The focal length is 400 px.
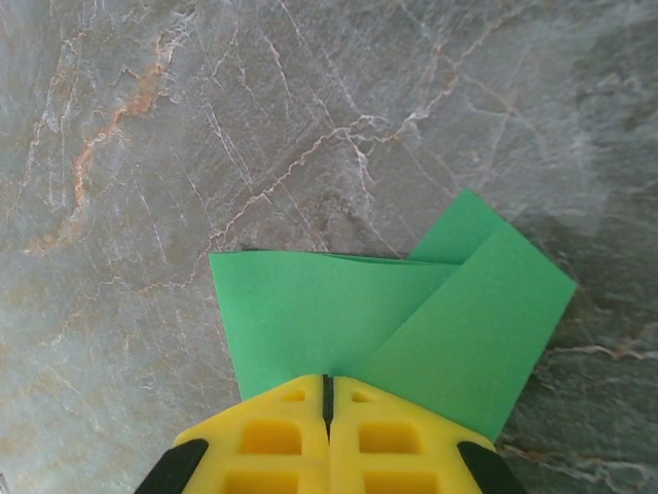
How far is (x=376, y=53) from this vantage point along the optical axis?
67 millimetres

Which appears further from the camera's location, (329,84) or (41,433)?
(41,433)

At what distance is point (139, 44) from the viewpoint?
10.6cm

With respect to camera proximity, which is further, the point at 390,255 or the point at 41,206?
the point at 41,206

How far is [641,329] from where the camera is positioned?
2.13 inches

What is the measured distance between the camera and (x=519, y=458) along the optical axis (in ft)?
0.230

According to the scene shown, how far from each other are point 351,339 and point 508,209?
0.130 ft

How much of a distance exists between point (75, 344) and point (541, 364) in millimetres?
218

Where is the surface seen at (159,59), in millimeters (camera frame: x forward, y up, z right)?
(102, 47, -44)

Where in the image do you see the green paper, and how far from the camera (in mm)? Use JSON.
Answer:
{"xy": [344, 309], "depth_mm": 81}

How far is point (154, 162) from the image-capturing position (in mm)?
116

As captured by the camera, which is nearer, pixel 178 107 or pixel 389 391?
pixel 389 391

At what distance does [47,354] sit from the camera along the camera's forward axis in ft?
0.791

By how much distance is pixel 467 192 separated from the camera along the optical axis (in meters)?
0.064

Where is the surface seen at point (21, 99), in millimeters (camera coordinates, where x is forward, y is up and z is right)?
(163, 59, -128)

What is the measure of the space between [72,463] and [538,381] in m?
0.327

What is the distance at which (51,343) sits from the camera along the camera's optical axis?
0.749 feet

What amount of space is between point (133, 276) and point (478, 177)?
0.126m
